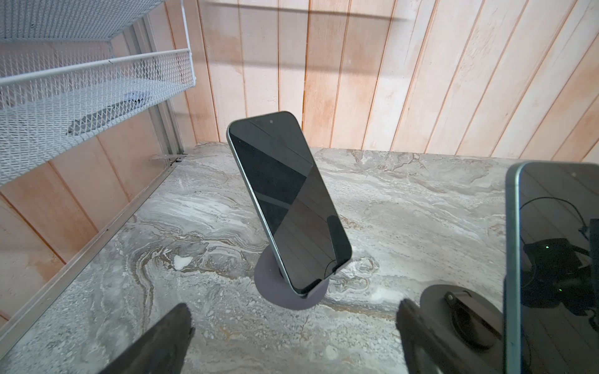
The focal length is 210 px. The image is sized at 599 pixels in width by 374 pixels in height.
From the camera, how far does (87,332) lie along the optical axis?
184 mm

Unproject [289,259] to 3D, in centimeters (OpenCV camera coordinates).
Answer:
(-0.3, 5.0, 17.0)

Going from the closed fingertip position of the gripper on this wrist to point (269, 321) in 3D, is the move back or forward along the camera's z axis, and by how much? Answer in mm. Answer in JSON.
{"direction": "forward", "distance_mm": 102}

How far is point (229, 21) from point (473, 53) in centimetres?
43.7

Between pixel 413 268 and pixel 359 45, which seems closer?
pixel 413 268

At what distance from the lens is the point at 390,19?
357 millimetres

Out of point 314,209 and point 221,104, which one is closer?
point 314,209

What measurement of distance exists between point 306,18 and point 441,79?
0.899 feet

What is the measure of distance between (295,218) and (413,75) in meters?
0.388

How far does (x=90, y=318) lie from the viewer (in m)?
0.193

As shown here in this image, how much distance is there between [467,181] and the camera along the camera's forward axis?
390mm

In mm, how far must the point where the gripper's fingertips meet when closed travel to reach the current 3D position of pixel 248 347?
119

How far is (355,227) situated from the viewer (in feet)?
0.960

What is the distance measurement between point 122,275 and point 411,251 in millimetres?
335

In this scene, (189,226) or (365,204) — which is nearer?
(189,226)

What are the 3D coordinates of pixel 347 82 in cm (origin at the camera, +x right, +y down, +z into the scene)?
(10.5, -20.3, 40.9)

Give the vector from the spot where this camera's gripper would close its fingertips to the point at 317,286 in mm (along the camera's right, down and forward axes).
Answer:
(21, 20, 77)

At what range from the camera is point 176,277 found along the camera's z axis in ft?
0.745

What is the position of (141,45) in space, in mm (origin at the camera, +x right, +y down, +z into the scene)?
(-248, -227, 343)

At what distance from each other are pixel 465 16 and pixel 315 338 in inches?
19.96

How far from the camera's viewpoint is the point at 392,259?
25.3cm

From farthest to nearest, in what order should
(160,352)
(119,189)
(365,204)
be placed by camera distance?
1. (119,189)
2. (365,204)
3. (160,352)

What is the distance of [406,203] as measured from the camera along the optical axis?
0.335 m

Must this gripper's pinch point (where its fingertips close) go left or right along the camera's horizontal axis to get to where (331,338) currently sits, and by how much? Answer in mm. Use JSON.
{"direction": "right", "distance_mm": 35}

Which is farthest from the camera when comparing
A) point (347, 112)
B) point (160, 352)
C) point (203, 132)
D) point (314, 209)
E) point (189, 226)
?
point (203, 132)

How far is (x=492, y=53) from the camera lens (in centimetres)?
37.5

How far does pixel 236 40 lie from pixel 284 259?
0.387m
